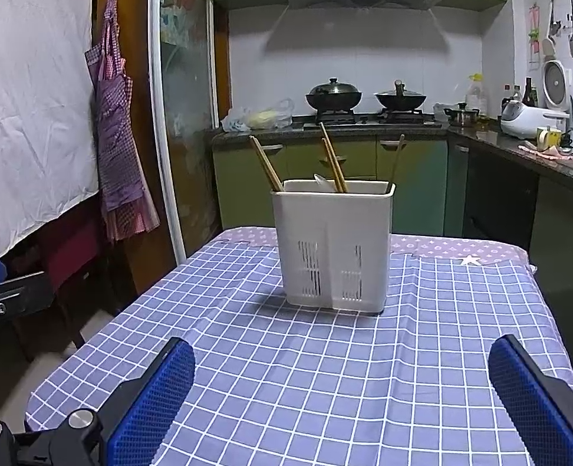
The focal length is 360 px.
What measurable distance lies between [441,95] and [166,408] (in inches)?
99.89

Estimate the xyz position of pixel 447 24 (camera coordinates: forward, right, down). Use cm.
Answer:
(199.5, 103.9, -143.7)

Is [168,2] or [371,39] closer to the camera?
[168,2]

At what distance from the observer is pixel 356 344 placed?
1.303ft

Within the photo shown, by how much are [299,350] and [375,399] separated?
0.113 metres

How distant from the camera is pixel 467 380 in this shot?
31.4cm

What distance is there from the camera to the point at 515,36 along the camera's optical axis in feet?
5.200

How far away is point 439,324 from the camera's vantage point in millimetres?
409

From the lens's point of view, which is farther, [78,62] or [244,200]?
[244,200]

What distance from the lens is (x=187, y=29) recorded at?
1.556m

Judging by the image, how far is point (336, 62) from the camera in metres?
2.169

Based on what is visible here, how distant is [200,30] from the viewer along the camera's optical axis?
5.704ft

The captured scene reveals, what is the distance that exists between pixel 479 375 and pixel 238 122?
6.525 ft

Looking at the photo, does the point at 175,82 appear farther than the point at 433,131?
No

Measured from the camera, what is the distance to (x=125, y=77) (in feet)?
4.139

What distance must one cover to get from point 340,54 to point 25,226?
79.74 inches

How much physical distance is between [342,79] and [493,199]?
1.338 meters

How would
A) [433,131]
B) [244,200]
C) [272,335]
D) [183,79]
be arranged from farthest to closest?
[244,200] → [433,131] → [183,79] → [272,335]

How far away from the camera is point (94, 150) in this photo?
133.7 cm

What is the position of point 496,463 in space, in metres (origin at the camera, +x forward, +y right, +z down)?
(0.216, 0.165, 0.190)

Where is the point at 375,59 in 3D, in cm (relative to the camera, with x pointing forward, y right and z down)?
(213.9, 54.9, -114.5)

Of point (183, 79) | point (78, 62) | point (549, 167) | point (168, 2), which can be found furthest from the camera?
point (183, 79)

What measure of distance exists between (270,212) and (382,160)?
675mm
